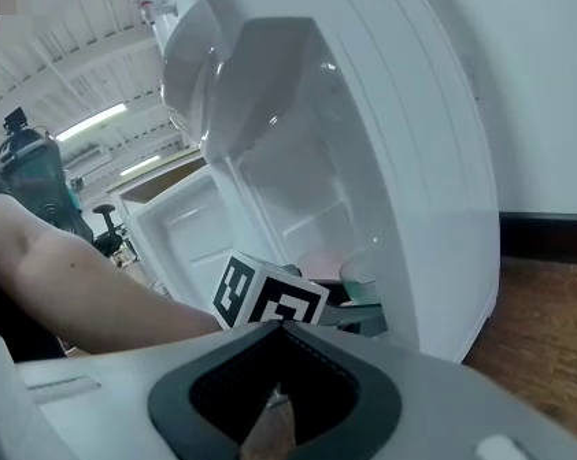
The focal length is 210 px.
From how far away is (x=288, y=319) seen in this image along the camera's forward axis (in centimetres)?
16.0

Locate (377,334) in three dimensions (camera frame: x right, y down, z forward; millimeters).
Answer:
(99, 117, 208)

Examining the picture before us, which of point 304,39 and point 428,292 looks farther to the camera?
point 428,292

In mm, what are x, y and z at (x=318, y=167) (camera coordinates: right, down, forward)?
(57, -116, 375)

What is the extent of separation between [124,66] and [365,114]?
4.083m

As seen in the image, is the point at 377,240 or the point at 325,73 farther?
the point at 377,240

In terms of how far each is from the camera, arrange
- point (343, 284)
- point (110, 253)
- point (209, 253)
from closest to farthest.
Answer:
1. point (343, 284)
2. point (209, 253)
3. point (110, 253)

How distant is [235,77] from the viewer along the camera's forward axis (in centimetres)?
11.8

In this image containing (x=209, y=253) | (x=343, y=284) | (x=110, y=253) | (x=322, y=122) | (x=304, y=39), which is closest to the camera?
(x=304, y=39)

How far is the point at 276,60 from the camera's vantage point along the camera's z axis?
0.110 meters

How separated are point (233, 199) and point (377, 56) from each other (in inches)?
12.16

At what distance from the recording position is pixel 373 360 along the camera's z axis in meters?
0.063

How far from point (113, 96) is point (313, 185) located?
4.480 m

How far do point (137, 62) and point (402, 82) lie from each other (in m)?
4.069

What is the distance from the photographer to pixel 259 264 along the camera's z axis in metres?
0.156

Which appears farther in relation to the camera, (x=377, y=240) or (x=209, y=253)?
(x=209, y=253)

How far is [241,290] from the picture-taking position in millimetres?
161

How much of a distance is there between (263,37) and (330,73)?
0.042 meters

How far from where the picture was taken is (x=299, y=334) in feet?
0.304

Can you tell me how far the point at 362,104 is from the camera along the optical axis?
3.85 inches

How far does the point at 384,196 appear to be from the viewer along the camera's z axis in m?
0.113

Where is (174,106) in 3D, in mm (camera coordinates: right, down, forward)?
(-118, -129, 179)

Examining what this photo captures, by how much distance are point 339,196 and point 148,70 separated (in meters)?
4.156
